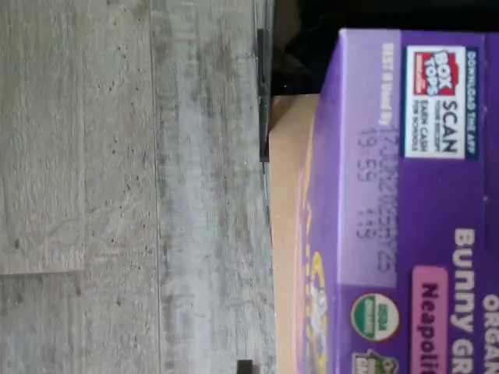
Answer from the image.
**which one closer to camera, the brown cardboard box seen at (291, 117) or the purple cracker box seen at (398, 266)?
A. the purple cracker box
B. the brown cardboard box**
A.

